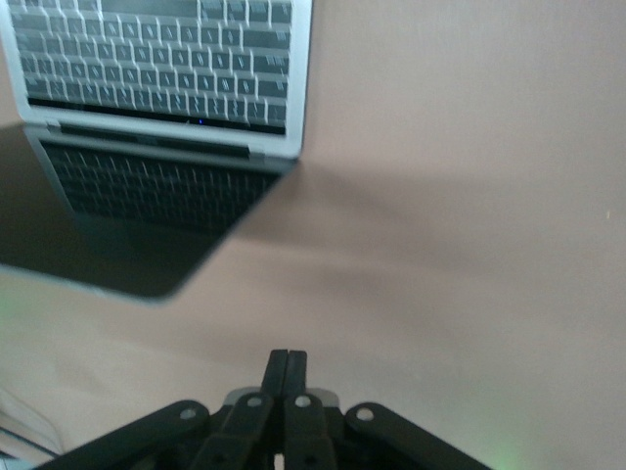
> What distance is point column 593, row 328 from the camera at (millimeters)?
Roughly 334 millimeters.
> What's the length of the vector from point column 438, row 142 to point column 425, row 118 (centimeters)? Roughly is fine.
About 2 centimeters, straight-line.
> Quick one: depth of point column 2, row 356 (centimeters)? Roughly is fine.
Around 56 centimeters.
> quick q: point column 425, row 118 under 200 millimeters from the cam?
nope
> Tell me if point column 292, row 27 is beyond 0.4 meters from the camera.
nope
